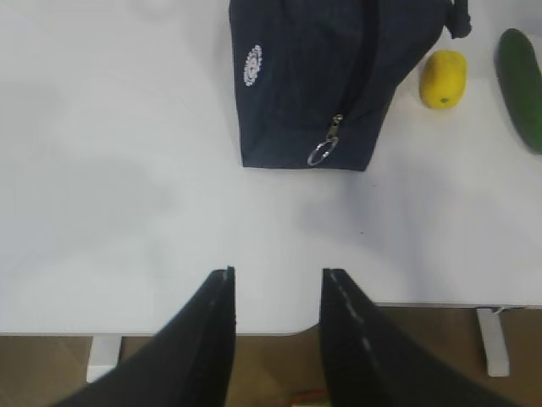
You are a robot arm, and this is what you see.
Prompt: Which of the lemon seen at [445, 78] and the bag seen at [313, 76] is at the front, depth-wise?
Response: the bag

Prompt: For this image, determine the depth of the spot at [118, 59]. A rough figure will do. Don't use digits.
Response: forty-eight centimetres

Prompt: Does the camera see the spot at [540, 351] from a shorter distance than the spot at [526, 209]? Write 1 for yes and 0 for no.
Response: 0

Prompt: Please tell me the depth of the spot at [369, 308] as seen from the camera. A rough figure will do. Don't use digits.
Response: nine centimetres

